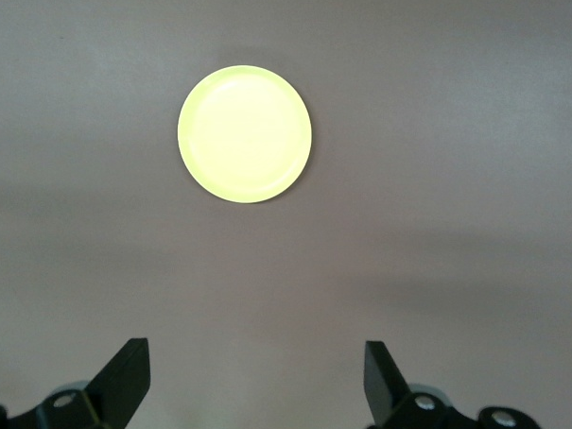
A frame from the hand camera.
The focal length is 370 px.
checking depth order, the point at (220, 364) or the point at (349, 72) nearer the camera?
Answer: the point at (349, 72)
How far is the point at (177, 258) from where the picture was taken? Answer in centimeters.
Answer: 55.9 centimetres
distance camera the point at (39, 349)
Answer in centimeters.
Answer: 60.2 centimetres
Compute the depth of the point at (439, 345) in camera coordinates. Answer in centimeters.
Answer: 56.7 centimetres
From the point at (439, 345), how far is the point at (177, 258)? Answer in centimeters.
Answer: 42.8 centimetres
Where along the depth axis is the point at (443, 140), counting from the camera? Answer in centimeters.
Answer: 50.5 centimetres
